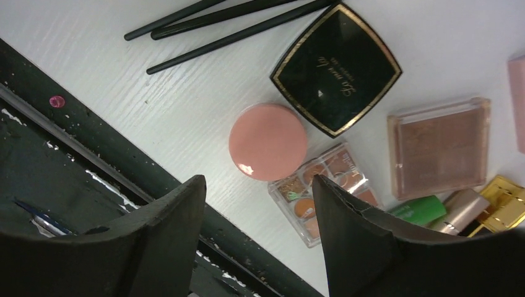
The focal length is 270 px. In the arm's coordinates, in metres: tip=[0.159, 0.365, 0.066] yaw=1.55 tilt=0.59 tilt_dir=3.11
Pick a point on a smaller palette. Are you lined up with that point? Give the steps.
Smaller palette: at (334, 165)
Going straight down, the gripper lands at: (258, 154)
Error right in the image ≈ 0.057 m
Error up in the image ≈ -0.011 m
Image right, in the arm's axes = (cos(yaw), sin(yaw)) = (cos(1.55), sin(1.55)) = (0.021, 1.000)
Image up, in the arm's axes = (-sin(yaw), cos(yaw)) = (-1.000, 0.021)
Move = error right · image right + error up · image up = 0.057 · (0.021, 1.000) + (-0.011) · (-1.000, 0.021) = (0.012, 0.057) m
New position = tip + move = (0.159, 0.365) + (0.012, 0.057) = (0.171, 0.422) m
Length of the move = √(0.012² + 0.057²) = 0.058 m
Lined up (within 0.02 m)? 0.058 ≥ 0.02, so no
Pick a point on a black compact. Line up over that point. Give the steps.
Black compact: at (338, 71)
Going straight down, the gripper lands at: (258, 154)
Error right in the image ≈ 0.050 m
Error up in the image ≈ 0.058 m
Image right, in the arm's axes = (cos(yaw), sin(yaw)) = (cos(1.55), sin(1.55)) = (0.021, 1.000)
Image up, in the arm's axes = (-sin(yaw), cos(yaw)) = (-1.000, 0.021)
Move = error right · image right + error up · image up = 0.050 · (0.021, 1.000) + 0.058 · (-1.000, 0.021) = (-0.057, 0.051) m
New position = tip + move = (0.159, 0.365) + (-0.057, 0.051) = (0.102, 0.416) m
Length of the move = √((-0.057)² + 0.051²) = 0.076 m
Lined up before the move (within 0.02 m)? 0.076 ≥ 0.02, so no
